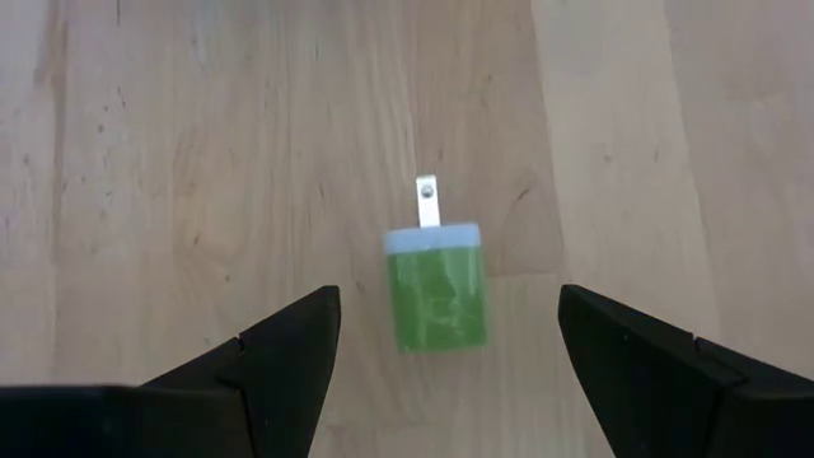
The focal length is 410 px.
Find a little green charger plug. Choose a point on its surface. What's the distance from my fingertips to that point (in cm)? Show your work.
Where the fingertips would meet: at (448, 300), depth ≈ 10.9 cm
Little green charger plug: at (439, 286), depth ≈ 11.5 cm
Ahead = object depth - fingertip depth = 11.5 - 10.9 = 0.6 cm
Right of the fingertips ≈ -0.2 cm
Down from the fingertips ≈ -0.3 cm
Straight-line distance = √(ahead² + right² + down²) = √(0.6² + (-0.2)² + (-0.3)²) = 0.7 cm
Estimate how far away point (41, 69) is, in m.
0.17
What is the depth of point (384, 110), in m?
0.15
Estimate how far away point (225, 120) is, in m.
0.16
